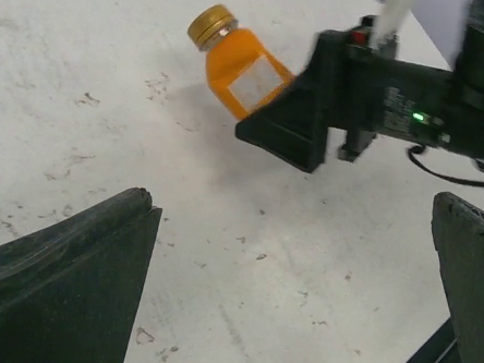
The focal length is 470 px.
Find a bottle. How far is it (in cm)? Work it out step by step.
Position in the image: (246, 74)
Endpoints: (208, 83), (256, 37)
Span in pixels = sqrt((256 - 208)^2 + (83 - 37)^2) = 66 px
Real span ≈ 5.5 cm
Depth = focal length * real span / span in pixels = 470 * 5.5 / 66 = 39.2 cm
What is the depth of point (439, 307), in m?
0.512
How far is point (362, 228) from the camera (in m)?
0.512
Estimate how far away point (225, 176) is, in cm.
45.1
